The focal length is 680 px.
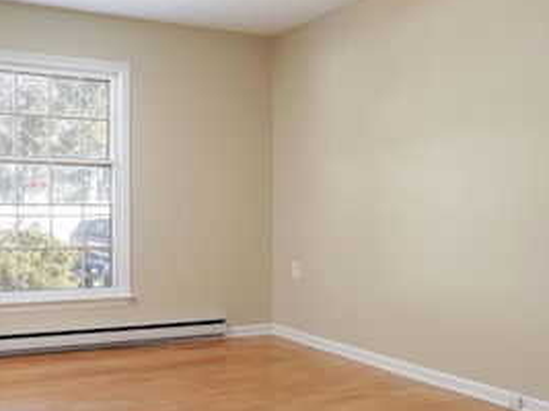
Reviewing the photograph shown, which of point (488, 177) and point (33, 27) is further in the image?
point (33, 27)

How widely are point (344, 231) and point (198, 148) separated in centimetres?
135

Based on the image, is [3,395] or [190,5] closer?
[3,395]

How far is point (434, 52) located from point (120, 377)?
269 cm

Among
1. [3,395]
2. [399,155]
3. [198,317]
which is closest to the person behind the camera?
[3,395]

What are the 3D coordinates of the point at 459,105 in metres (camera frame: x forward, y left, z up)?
(3.96, -1.03, 0.56)

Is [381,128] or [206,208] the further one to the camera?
[206,208]

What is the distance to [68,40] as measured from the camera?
15.8ft

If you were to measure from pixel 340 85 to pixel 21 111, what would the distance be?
89.1 inches

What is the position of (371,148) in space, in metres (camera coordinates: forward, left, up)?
(4.61, -0.63, 0.37)

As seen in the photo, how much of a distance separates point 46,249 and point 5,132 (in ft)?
2.86

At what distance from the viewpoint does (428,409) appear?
349 cm

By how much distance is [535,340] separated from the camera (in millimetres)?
3470

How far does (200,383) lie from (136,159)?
190 cm

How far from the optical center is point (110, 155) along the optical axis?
505 cm

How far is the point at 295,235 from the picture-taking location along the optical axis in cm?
540

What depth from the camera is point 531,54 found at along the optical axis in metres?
3.56

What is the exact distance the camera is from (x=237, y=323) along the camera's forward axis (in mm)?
5467

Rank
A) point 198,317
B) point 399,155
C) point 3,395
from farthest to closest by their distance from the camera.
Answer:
1. point 198,317
2. point 399,155
3. point 3,395

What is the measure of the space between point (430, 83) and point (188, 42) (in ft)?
6.73

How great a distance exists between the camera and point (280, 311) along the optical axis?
5.57 m

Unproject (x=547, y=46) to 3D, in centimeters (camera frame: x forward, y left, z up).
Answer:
(347, -133, 78)

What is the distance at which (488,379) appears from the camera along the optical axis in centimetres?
371
